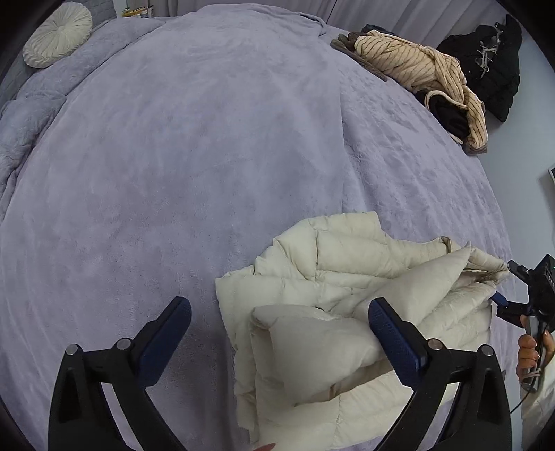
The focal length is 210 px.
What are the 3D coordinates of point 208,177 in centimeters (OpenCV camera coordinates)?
(-8.1, -7.0, 23.6)

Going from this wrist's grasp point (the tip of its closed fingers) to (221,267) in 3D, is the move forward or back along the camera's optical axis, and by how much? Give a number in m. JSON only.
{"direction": "forward", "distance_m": 0.082}

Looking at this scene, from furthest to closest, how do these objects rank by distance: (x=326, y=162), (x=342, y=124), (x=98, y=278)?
(x=342, y=124)
(x=326, y=162)
(x=98, y=278)

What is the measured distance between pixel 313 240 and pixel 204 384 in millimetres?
188

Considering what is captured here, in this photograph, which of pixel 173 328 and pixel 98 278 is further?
pixel 98 278

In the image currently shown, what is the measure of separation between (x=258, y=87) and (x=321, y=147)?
0.158 metres

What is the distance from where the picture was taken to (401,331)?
7.4 cm

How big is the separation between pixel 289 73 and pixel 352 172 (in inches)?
9.91

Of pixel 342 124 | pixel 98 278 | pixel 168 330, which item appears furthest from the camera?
pixel 342 124

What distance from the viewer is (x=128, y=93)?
24.5 cm

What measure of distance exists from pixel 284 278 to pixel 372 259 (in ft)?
0.363

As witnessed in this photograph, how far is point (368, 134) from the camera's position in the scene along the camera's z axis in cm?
34.8

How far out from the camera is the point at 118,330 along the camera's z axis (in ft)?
0.525

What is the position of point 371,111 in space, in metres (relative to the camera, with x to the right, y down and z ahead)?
(0.216, -0.292, 0.402)

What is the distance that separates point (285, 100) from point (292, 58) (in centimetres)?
19.5

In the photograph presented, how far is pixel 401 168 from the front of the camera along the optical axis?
13.64 inches

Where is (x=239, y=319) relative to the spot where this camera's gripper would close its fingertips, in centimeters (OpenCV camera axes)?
(-3.2, 3.4, 3.7)

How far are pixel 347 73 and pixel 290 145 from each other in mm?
417

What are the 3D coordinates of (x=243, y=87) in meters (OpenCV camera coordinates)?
(-0.058, -0.252, 0.295)

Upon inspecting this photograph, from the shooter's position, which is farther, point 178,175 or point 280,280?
point 178,175

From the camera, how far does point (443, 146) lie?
46.6 centimetres

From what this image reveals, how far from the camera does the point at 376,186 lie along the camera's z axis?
1.004 ft

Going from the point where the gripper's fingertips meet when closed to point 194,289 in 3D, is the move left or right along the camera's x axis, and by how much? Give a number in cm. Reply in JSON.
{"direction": "left", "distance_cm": 8.3}

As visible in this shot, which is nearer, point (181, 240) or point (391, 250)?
point (181, 240)

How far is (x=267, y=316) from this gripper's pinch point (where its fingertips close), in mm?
26

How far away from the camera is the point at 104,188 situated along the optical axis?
19.8cm

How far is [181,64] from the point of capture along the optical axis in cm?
29.1
